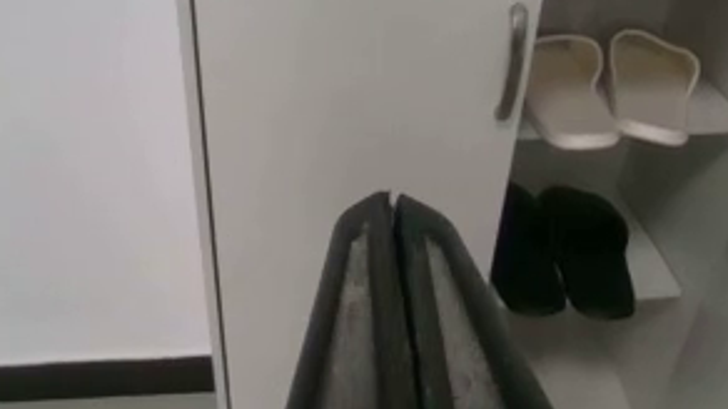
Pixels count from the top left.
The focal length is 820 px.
> The spot at [572, 325] vs the spot at [307, 180]: how much deeper into the scene is the first? I need it in inches. Format: JSON
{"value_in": 17.2}
> The spot at [213, 407] vs the spot at [455, 51]: how much deeper into the scene is the first? I need it in inches. Format: JSON
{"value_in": 19.4}
> The spot at [180, 280] vs the spot at [395, 125]: how much deeper into the scene is the first? I need it in inches. Format: JSON
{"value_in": 15.1}
> Distance of the spot at [150, 305] from the lens? I need it in inches. Format: JSON
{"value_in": 38.5}
> If you stretched a string from the spot at [307, 180] straight to the spot at [572, 325], how long would it be? I need it in inches. Format: JSON
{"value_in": 21.9}
